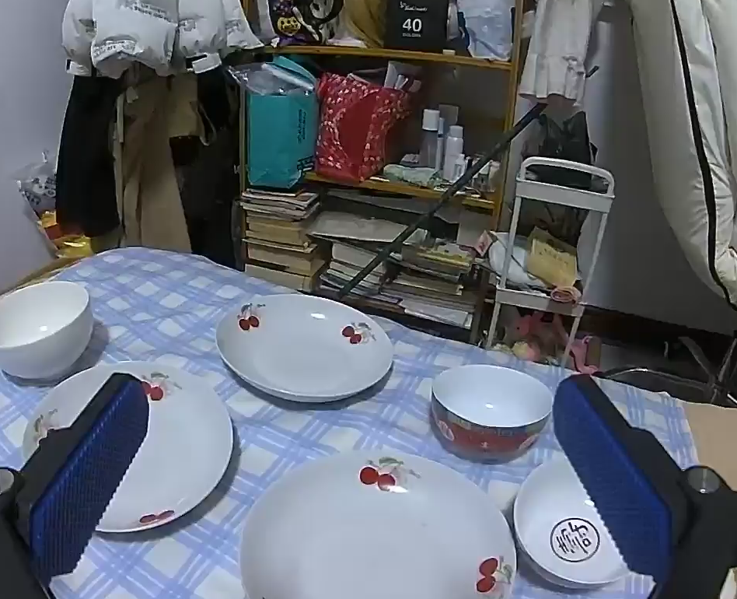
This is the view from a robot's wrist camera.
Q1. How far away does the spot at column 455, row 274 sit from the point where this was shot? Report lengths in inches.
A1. 46.8

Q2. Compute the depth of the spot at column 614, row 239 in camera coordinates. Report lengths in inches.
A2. 49.9

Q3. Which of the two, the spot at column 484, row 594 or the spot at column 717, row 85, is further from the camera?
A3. spot at column 717, row 85

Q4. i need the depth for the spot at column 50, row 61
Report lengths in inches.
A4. 41.4

